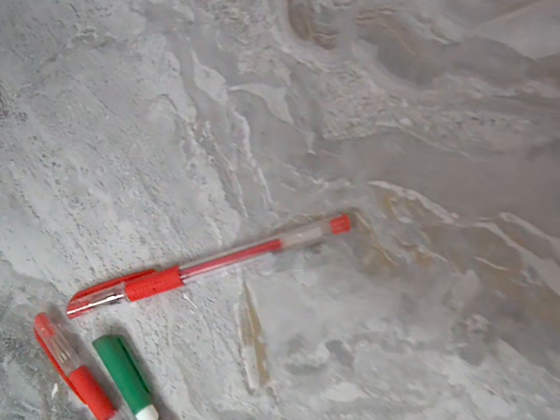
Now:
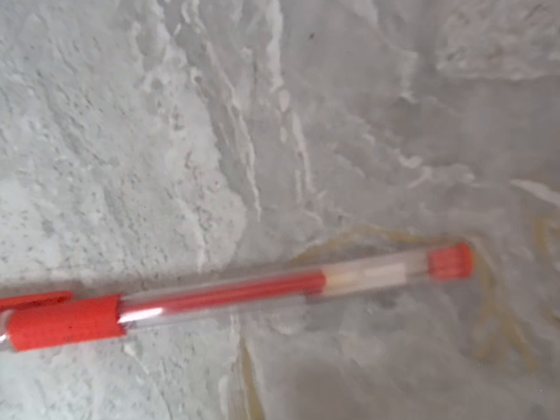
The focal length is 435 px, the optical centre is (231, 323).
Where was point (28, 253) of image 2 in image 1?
[133, 254]
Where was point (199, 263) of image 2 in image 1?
[219, 246]
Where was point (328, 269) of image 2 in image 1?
[282, 236]
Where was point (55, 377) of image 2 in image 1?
[147, 317]
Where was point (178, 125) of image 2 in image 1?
[204, 182]
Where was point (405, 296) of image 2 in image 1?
[324, 246]
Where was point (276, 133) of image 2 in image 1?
[251, 178]
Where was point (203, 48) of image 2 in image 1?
[213, 146]
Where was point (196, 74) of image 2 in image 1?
[211, 158]
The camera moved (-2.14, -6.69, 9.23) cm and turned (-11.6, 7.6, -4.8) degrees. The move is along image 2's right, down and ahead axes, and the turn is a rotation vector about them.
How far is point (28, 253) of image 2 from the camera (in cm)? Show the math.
Match in image 1: (133, 254)
Lens distortion: small
With the camera's turn undone = (133, 254) rotated by (11.6, -7.6, 4.8) degrees = (73, 143)
Shift in y = 143 - 253 = -110 px
Pixels from centre = 143 - 323 = -180 px
Depth = (focal length * move down - pixels from centre * move ahead) / shift = (435 * (-6.69) - (-180) * 9.23) / (-110) = (-2910.15 - (-1661.4)) / (-110) = -1248.75 / (-110) = 11.4 cm
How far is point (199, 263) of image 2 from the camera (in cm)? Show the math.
Match in image 1: (219, 246)
Lens distortion: small
With the camera's turn undone = (219, 246) rotated by (11.6, -7.6, 4.8) degrees = (169, 146)
Shift in y = 146 - 263 = -117 px
Pixels from centre = 146 - 323 = -177 px
Depth = (focal length * move down - pixels from centre * move ahead) / shift = (435 * (-6.69) - (-177) * 9.23) / (-117) = (-2910.15 - (-1633.71)) / (-117) = -1276.44 / (-117) = 10.9 cm
